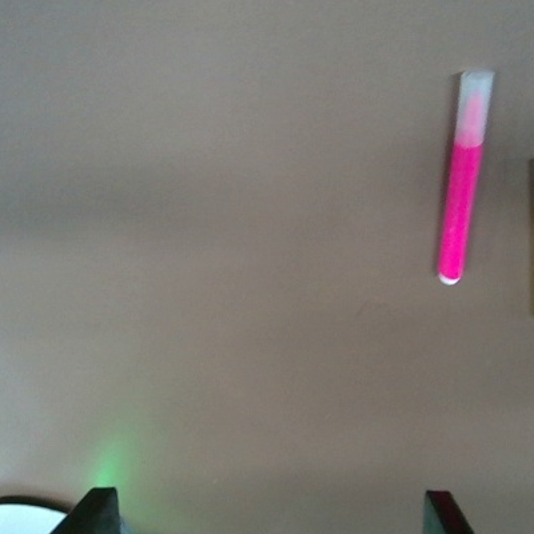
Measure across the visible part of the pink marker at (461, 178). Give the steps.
True size ≈ 13.0 cm
Opposite edges: (446, 283), (478, 71)
Size in pixels = √((478 - 446)² + (283 - 71)²) = 214 px
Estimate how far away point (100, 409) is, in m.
0.458
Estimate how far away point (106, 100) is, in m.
0.272
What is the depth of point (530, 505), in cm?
58.0
